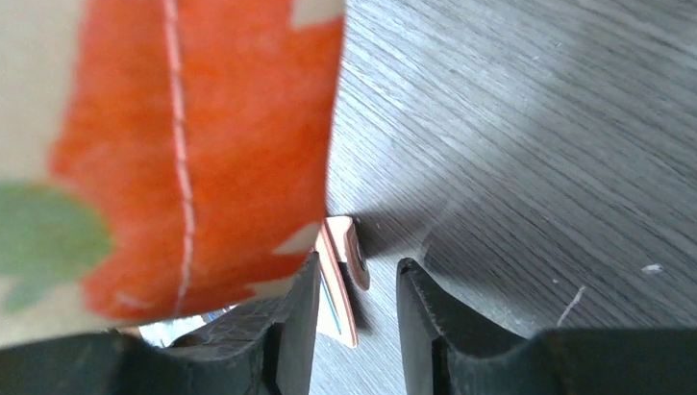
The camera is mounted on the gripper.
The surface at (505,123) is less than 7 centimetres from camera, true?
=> No
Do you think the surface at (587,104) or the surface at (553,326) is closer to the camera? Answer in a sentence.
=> From the camera's viewpoint, the closer of the surface at (587,104) and the surface at (553,326) is the surface at (587,104).
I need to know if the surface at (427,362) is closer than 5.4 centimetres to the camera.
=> No
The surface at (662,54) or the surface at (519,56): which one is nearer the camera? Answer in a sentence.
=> Between the surface at (662,54) and the surface at (519,56), the one that comes first in depth is the surface at (662,54).
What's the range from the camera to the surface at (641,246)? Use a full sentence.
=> The camera's distance to the surface at (641,246) comes out to 8.8 centimetres.
